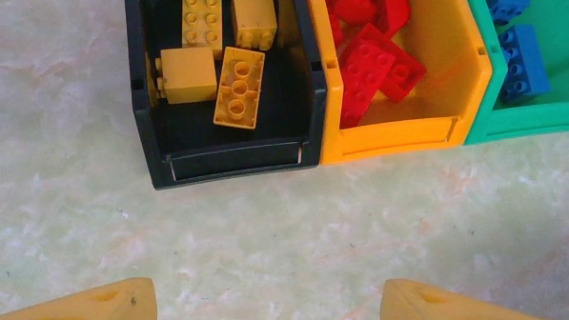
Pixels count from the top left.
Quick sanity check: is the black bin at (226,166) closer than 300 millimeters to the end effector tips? yes
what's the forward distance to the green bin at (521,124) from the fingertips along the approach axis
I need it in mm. 213
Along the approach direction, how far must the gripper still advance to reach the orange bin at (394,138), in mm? 186
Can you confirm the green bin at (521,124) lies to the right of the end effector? yes
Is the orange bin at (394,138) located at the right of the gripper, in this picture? yes
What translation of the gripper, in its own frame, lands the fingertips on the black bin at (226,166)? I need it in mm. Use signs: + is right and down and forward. (-31, 62, 158)
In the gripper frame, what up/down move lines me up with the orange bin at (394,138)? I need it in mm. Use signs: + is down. 53
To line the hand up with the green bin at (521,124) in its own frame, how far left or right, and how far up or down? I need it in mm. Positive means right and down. (205, 52)
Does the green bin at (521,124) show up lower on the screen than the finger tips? no
